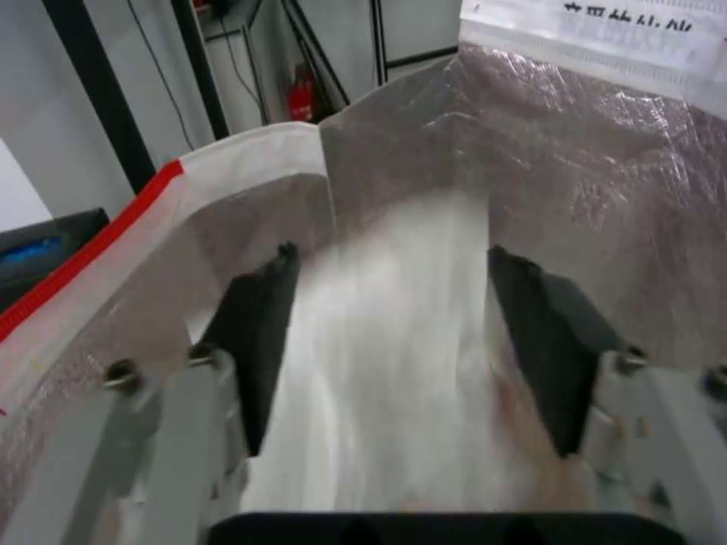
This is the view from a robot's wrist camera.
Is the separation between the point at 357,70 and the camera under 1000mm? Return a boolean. false
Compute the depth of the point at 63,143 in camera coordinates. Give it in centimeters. 68cm
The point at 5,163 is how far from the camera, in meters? 0.58m
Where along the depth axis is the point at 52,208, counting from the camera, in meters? 0.64m
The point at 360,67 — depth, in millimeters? 2726mm
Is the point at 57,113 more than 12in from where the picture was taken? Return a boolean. true
